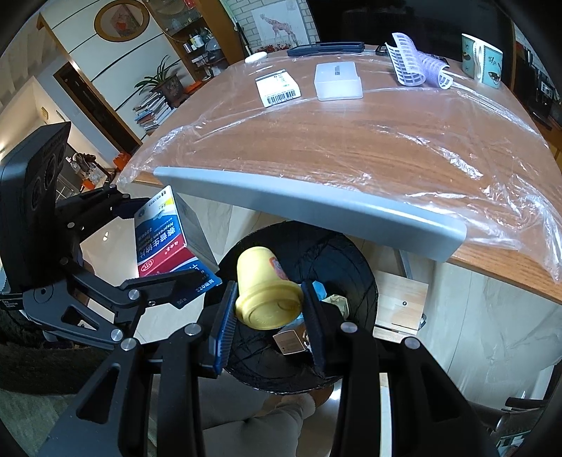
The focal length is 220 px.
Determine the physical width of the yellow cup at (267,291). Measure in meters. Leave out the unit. 0.033
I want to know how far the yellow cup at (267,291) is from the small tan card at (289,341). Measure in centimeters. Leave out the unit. 31.1
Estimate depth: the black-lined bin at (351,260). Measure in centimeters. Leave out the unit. 28.2
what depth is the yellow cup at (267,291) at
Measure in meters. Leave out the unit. 0.097
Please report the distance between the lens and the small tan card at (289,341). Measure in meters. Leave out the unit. 0.359
